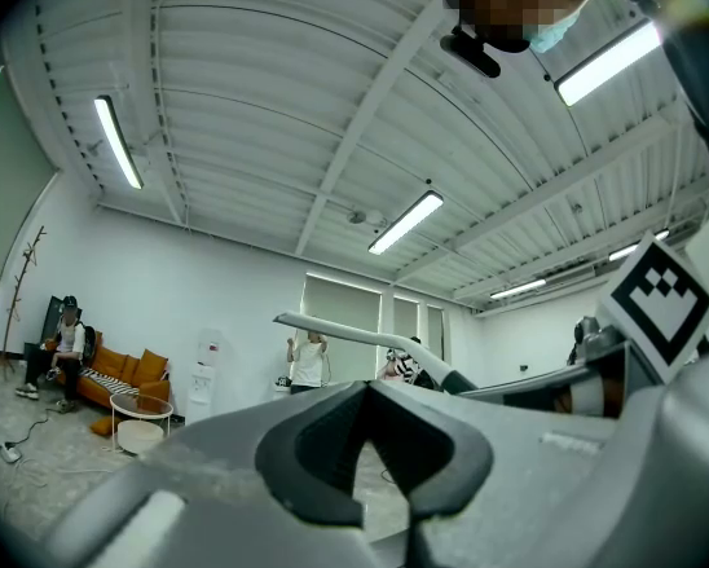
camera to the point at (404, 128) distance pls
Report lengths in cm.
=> 120.8cm.
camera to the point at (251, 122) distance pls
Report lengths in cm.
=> 118.5cm.
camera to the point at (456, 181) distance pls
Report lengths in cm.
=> 158.6cm.
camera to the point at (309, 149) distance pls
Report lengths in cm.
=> 144.4cm.
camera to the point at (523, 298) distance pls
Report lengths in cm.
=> 346.6cm.
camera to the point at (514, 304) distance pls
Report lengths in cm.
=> 356.0cm.
